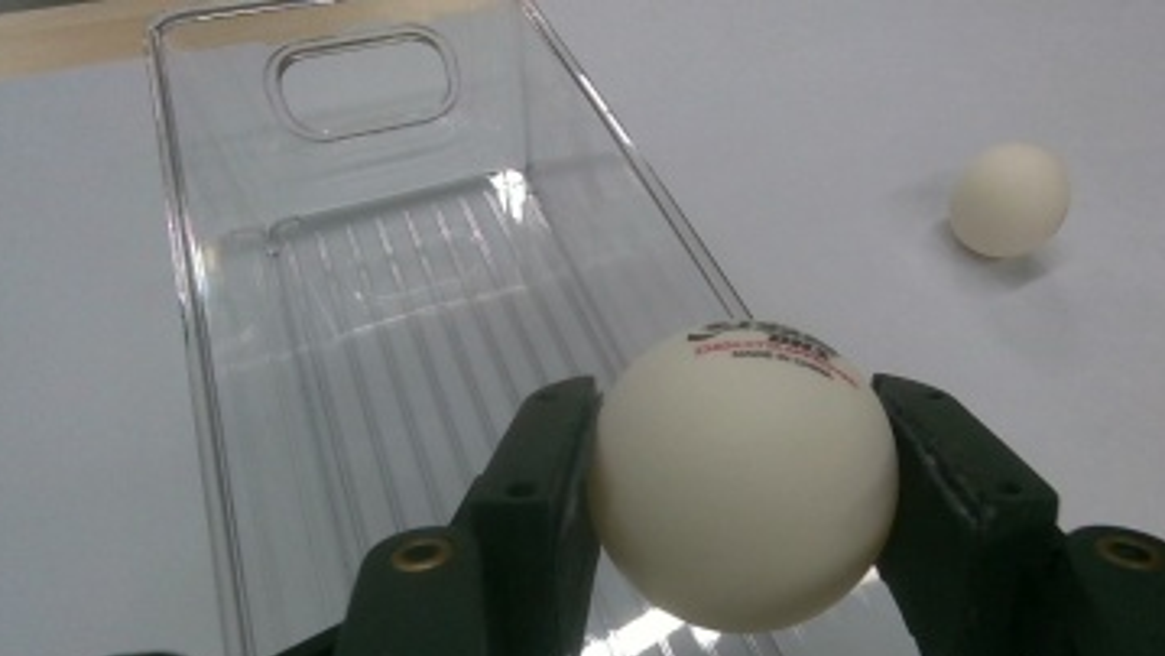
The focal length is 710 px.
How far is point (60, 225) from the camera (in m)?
0.240
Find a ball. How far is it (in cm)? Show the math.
Position in the image: (1010, 199)
Opposite edges: (997, 261), (1020, 144)
Apparent size = √((1020 − 997)² + (261 − 144)²) = 119 px
Actual size ≈ 4.0 cm
Depth = focal length × actual size ÷ apparent size = 710 × 4.0 ÷ 119 = 23.9 cm
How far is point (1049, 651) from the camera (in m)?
0.062
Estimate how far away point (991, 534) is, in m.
0.061
